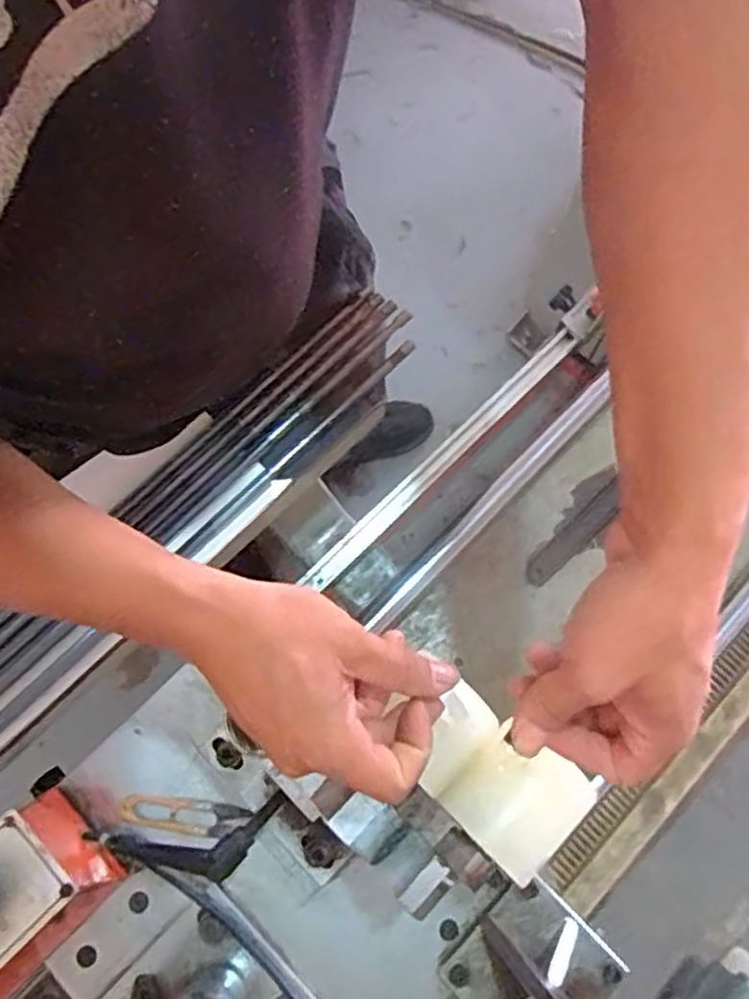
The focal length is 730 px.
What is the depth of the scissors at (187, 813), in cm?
56.4
